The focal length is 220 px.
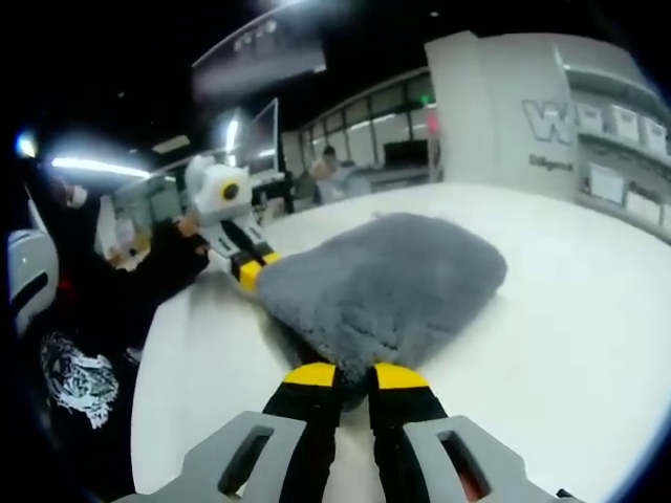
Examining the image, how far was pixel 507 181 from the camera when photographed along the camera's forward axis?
2.087 m

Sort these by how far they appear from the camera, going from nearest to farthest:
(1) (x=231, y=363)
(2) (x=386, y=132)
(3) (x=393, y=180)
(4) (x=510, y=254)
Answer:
(1) (x=231, y=363)
(4) (x=510, y=254)
(3) (x=393, y=180)
(2) (x=386, y=132)

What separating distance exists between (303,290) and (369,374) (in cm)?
8.2

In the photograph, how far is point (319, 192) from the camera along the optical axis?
116.29 inches

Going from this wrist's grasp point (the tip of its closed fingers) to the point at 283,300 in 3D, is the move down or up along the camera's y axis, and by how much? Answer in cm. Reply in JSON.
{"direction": "up", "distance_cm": 2.5}

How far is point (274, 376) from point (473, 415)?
159 mm

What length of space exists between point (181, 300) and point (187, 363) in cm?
17.6

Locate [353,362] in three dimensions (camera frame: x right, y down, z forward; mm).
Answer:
(3, 53, 106)

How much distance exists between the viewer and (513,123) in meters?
1.677

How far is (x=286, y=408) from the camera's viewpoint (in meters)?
0.067

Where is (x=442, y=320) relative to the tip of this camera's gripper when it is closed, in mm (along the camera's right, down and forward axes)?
(55, -13, 15)

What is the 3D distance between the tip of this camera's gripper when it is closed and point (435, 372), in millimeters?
67

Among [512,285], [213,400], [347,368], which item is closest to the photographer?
[347,368]

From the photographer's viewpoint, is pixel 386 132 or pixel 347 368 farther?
pixel 386 132

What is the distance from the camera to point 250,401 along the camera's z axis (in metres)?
0.138

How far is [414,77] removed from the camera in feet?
9.246

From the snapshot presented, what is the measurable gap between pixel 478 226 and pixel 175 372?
1.849ft

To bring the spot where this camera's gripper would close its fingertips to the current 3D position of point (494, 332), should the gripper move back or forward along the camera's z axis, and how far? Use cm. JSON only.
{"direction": "forward", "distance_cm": 3.9}

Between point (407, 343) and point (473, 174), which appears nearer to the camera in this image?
point (407, 343)

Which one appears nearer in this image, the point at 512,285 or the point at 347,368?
the point at 347,368

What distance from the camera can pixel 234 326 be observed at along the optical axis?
23.2 cm

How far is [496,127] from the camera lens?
189.0 cm

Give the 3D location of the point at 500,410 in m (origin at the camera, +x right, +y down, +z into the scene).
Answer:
(0.105, 0.104, 0.100)

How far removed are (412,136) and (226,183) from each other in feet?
13.572

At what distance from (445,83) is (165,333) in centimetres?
354.4

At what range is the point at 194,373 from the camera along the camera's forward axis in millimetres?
162

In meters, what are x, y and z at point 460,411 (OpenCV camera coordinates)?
(0.076, 0.103, 0.111)
